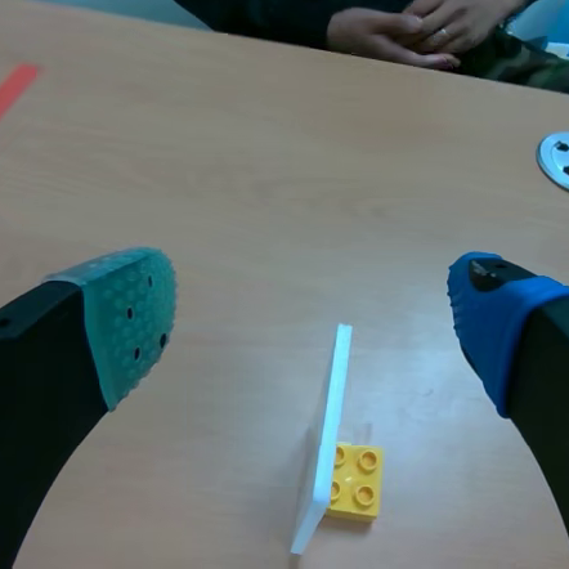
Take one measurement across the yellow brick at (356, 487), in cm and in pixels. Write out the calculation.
Physical span ≈ 3.5 cm
Edges: (352, 519), (362, 446)
Apparent span = √((362 − 352)² + (519 − 446)²) = 74 px
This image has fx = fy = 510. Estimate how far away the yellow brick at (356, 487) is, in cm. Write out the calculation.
Depth = focal length × physical span / apparent span = 510 × 3.5 / 74 = 24.1 cm
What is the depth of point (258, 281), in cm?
33.7
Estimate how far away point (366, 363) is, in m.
0.31
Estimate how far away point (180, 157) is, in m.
0.39
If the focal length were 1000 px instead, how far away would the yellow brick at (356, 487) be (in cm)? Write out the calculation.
Depth = focal length × physical span / apparent span = 1000 × 3.5 / 74 = 47.3 cm
